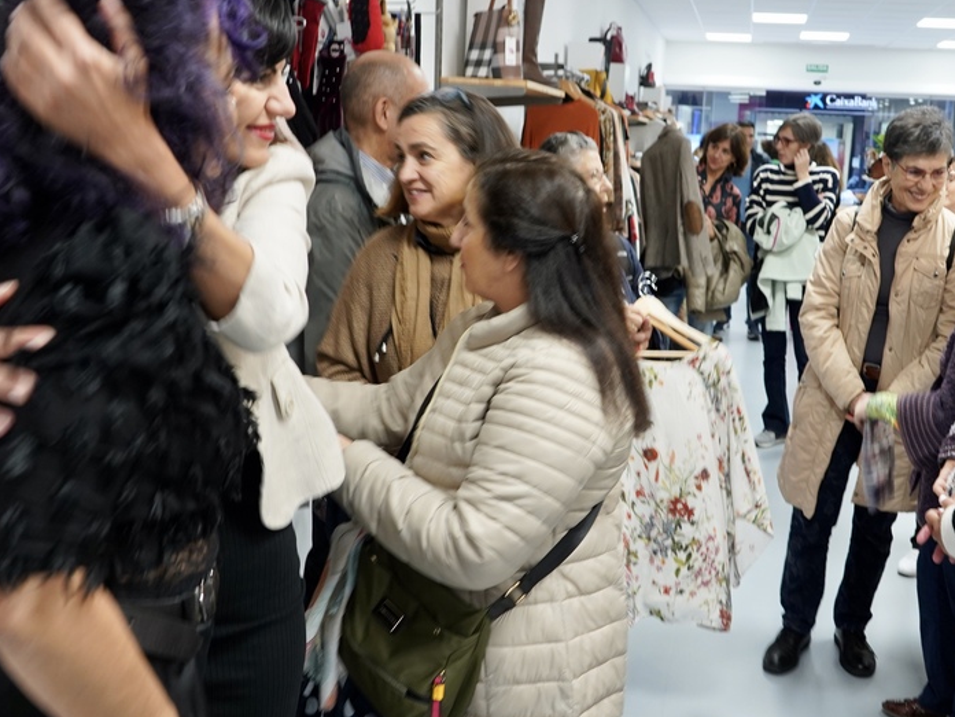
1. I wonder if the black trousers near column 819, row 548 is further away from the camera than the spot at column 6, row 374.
yep
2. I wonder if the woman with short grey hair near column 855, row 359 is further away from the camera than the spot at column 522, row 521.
yep
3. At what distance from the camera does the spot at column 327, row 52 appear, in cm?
approx. 329.9 centimeters
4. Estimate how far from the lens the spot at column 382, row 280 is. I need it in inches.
approx. 99.5 inches
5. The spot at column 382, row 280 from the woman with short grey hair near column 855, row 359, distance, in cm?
approx. 163.1 centimeters
